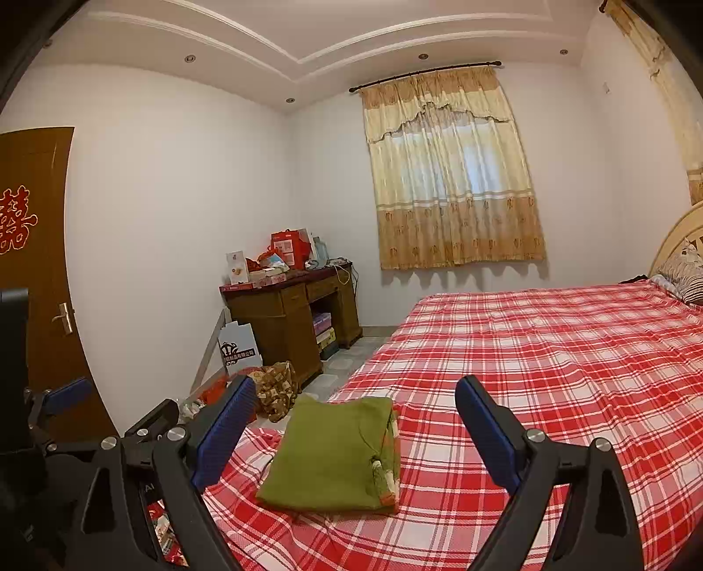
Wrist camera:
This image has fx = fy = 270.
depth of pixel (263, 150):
223.9 cm
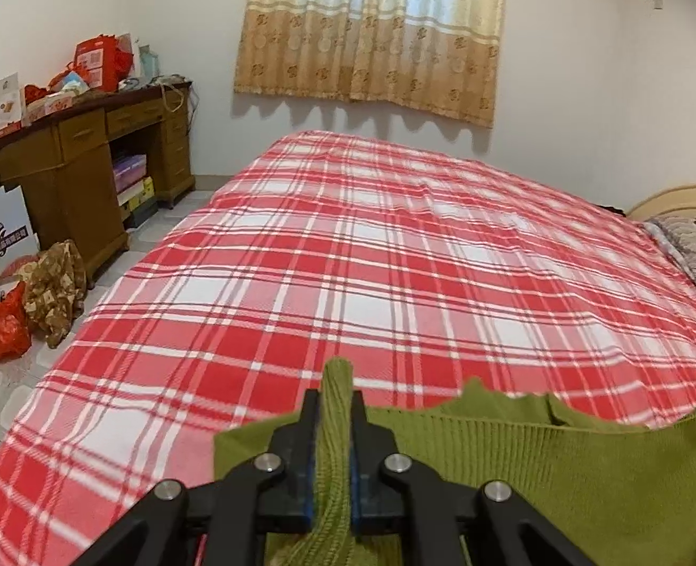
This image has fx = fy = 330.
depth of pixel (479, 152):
182.2 cm
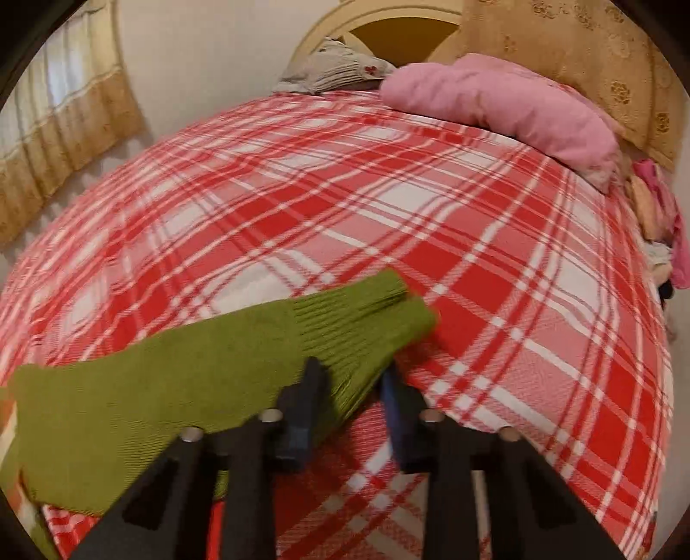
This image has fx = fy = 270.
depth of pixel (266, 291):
17.6 cm
